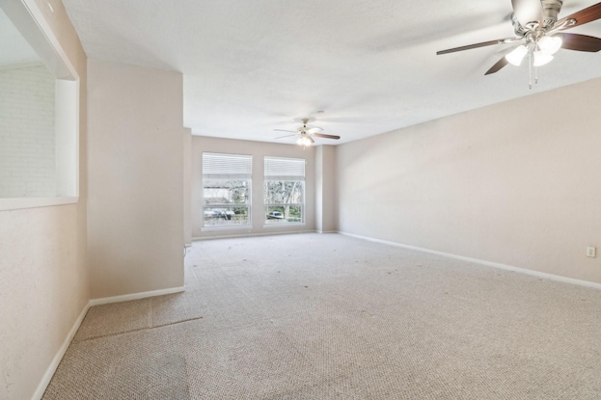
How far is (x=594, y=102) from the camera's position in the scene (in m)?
3.52

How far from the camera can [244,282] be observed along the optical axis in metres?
3.70

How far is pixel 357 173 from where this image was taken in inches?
293

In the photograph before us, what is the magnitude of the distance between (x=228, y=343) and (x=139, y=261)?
158 cm

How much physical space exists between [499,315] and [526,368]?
0.90 m

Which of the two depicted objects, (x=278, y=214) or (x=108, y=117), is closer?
(x=108, y=117)

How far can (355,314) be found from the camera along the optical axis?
9.05ft

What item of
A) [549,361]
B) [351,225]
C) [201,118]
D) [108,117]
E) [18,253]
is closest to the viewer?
[18,253]

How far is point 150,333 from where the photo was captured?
2417 mm

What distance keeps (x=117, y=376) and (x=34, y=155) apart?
9.41 feet

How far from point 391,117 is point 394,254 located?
2472 mm

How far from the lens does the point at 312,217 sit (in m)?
8.40

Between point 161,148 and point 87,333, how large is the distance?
73.8 inches

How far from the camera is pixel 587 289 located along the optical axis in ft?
11.3

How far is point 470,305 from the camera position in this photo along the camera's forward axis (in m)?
2.99

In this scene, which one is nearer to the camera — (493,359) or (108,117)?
(493,359)

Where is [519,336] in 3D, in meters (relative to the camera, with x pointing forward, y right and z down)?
(2.33, 1.74, 1.09)

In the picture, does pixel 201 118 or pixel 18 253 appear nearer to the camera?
pixel 18 253

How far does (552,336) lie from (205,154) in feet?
21.9

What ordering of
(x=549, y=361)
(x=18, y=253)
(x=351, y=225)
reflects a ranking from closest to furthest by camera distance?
1. (x=18, y=253)
2. (x=549, y=361)
3. (x=351, y=225)

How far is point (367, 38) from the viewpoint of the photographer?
2.59 m

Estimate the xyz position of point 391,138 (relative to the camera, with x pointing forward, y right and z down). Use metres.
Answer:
(6.41, 1.97, -1.34)

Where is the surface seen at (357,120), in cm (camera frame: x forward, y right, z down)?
(552, 106, -148)
